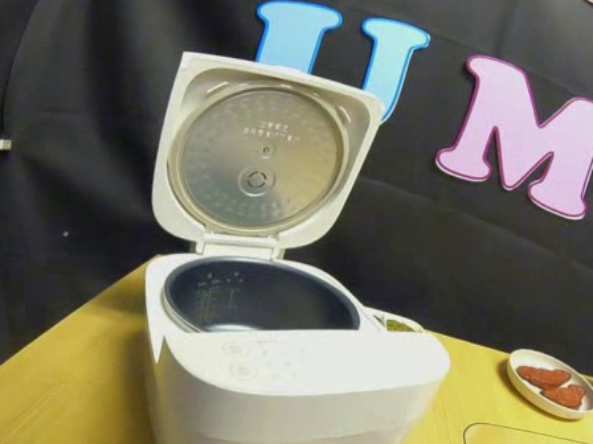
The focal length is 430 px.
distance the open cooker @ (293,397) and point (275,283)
About 27.7 cm
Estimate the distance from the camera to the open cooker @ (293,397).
About 23.6 cm
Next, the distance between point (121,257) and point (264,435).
About 75.3 cm
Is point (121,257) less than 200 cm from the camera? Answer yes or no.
Yes
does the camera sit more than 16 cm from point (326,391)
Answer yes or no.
Yes
